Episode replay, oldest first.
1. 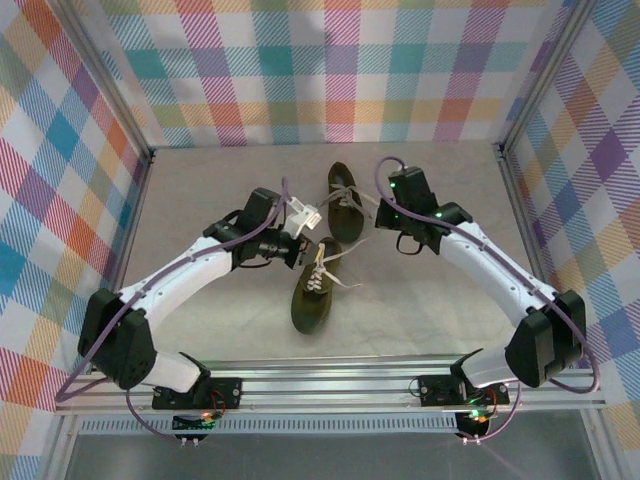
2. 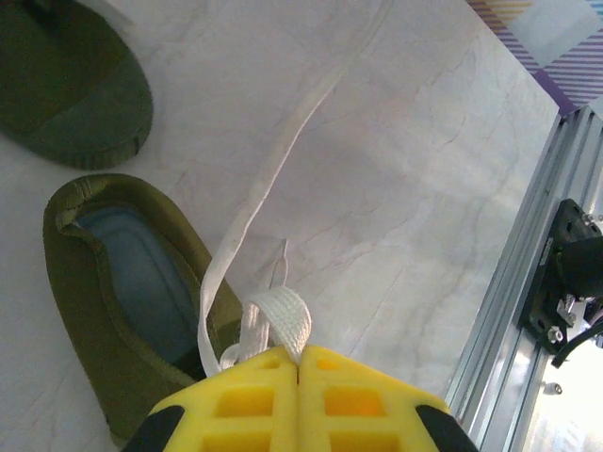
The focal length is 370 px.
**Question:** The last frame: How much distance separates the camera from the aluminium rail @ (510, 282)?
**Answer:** 15.1 inches.

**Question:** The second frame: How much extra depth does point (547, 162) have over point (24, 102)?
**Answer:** 10.9 inches.

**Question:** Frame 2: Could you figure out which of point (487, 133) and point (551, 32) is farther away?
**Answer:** Point (551, 32).

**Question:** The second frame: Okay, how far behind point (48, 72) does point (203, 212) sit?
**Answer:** 2.3 inches.

